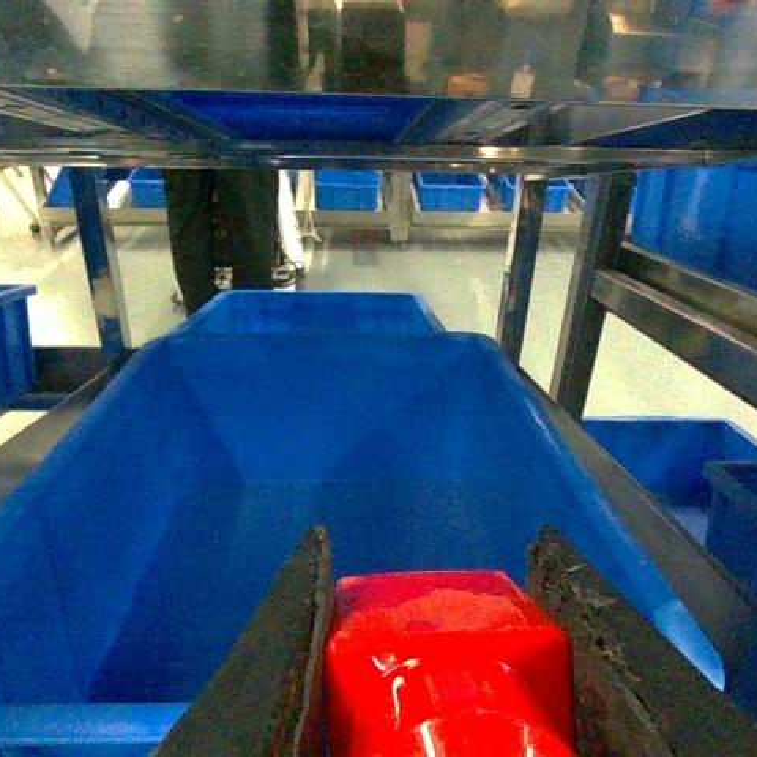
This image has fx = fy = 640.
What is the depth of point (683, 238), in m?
0.842
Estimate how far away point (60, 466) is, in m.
0.379
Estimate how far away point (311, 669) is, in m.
0.071
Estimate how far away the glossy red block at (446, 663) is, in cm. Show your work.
Actual size ≈ 2.9 cm
Edge pixels: (327, 663), (571, 663)
Size in pixels = 571 − 327 = 244 px
Distance from the camera = focal length × actual size / size in pixels = 640 × 2.9 / 244 = 7.6 cm
